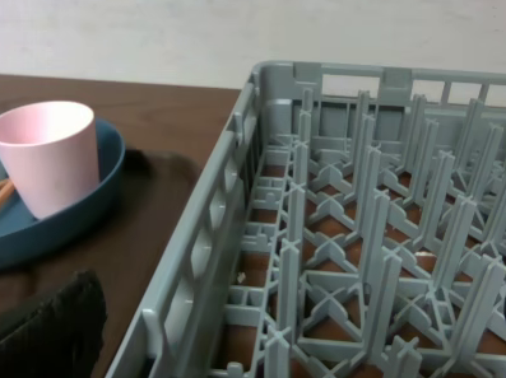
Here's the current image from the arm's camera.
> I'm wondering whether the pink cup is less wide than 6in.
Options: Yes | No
Yes
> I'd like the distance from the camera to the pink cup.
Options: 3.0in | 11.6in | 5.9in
11.6in
